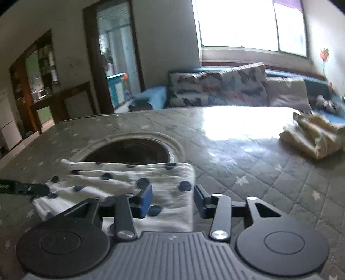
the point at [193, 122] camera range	0.49 m.
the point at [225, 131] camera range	0.42 m.
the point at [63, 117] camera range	2.36 m.
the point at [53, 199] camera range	0.18 m.
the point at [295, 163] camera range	0.27 m.
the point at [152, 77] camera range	2.02 m.
